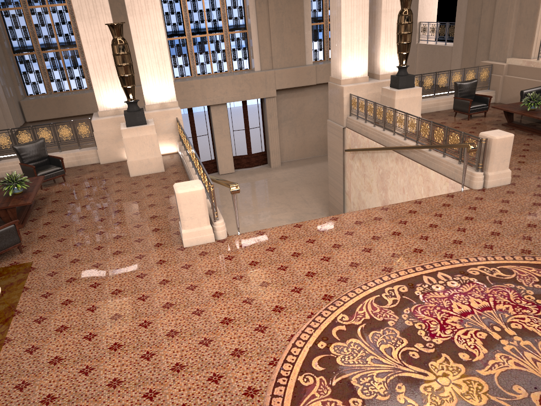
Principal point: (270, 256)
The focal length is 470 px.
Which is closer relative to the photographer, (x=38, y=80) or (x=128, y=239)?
(x=128, y=239)

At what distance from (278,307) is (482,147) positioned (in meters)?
4.67

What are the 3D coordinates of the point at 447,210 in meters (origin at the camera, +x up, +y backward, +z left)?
(0.68, -6.87, -2.61)

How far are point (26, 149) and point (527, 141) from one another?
395 inches

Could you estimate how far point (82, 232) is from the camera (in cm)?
721

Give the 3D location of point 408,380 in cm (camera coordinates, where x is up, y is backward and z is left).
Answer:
(-105, -394, -117)

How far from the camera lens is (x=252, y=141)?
60.9 ft

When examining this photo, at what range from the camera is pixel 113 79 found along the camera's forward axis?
10.1 metres

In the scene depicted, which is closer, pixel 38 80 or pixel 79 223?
pixel 79 223

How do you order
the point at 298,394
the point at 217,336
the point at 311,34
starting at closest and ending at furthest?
the point at 298,394 → the point at 217,336 → the point at 311,34

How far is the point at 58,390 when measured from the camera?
417 centimetres

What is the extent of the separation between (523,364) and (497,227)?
2.75 meters

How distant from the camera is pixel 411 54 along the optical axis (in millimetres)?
16896

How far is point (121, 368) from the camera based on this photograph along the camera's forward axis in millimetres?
4364

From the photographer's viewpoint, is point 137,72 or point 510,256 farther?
point 137,72

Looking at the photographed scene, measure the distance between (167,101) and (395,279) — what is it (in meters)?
7.48

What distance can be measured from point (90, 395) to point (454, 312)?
11.7 feet

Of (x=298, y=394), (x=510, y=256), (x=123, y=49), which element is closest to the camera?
(x=298, y=394)

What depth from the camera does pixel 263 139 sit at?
18747 millimetres

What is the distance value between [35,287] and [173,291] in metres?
1.84

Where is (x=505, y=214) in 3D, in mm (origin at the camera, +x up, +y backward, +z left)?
(587, -6571, -3323)

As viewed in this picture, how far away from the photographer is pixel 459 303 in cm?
484

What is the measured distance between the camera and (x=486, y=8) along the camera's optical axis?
12.9 meters
